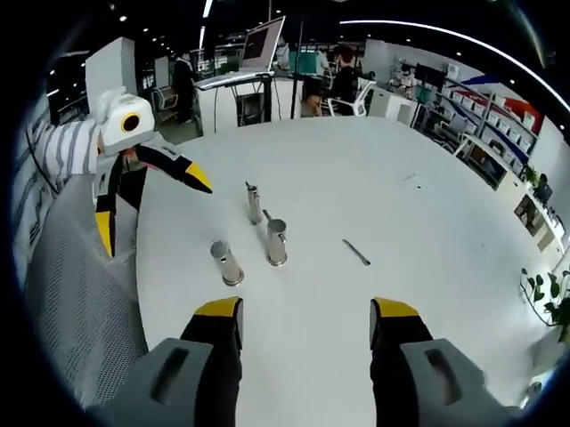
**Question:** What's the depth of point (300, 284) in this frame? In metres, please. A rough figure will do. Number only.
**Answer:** 0.22

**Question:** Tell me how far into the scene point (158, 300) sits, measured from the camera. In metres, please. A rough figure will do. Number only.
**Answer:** 0.17

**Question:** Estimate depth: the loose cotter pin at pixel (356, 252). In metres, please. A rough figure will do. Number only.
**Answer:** 0.25

